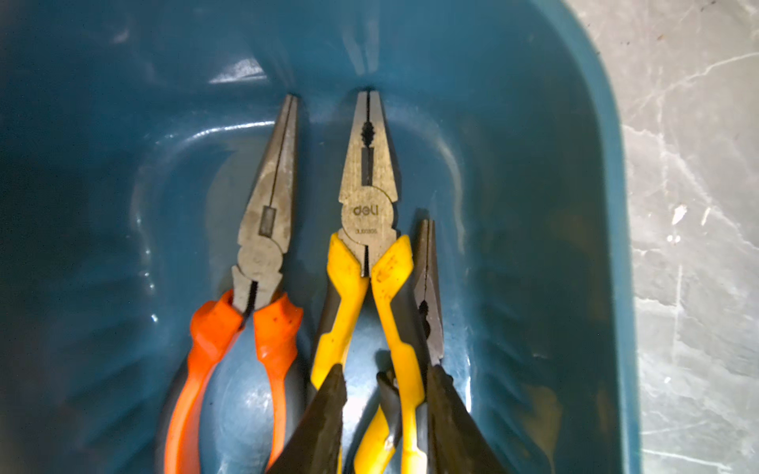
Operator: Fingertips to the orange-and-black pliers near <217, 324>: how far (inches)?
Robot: 2.6in.
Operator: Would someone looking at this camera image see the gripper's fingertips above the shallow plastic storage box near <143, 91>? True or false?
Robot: False.
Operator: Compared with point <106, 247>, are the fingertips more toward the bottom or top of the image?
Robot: Bottom.
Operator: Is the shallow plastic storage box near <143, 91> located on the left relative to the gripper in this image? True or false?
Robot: True.
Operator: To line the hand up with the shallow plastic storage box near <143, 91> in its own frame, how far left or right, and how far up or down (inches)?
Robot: Left 3.1in / up 3.4in.
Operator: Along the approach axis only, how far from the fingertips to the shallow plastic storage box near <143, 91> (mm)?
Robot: 34mm.
